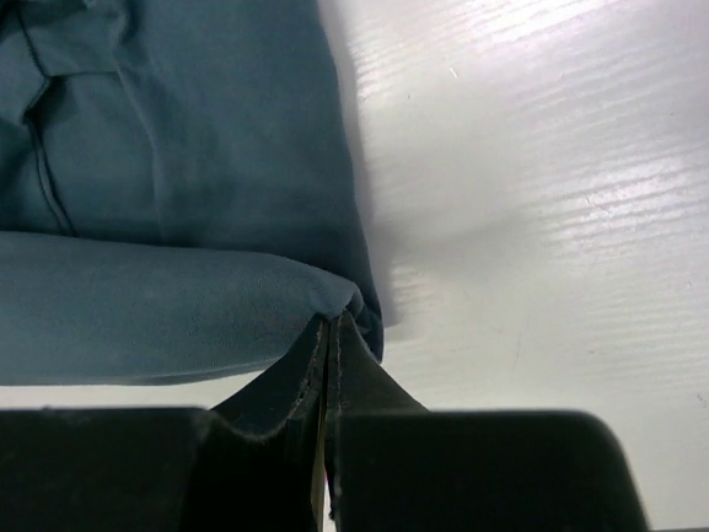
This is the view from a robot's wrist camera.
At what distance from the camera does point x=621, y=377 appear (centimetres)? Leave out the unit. 19.6
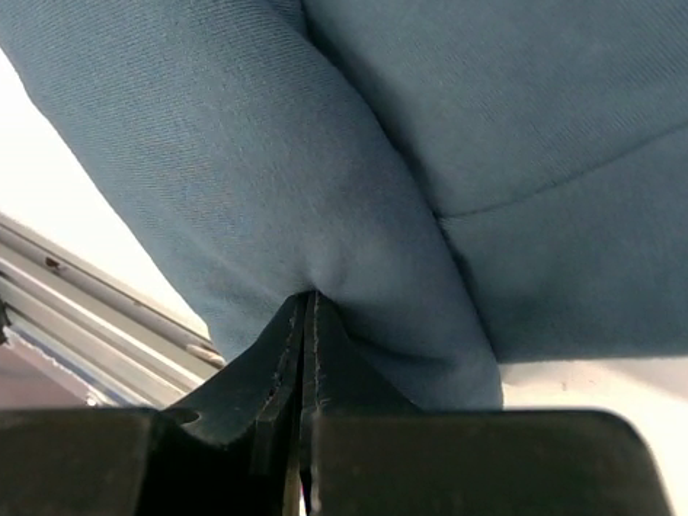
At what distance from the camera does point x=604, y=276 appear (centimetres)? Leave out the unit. 12.5
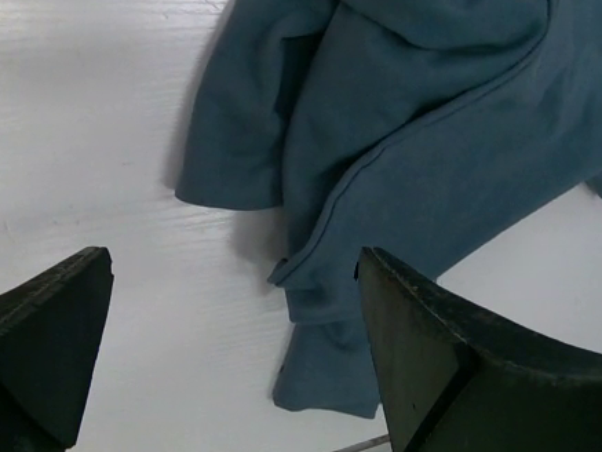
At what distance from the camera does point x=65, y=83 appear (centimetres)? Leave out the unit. 23.6
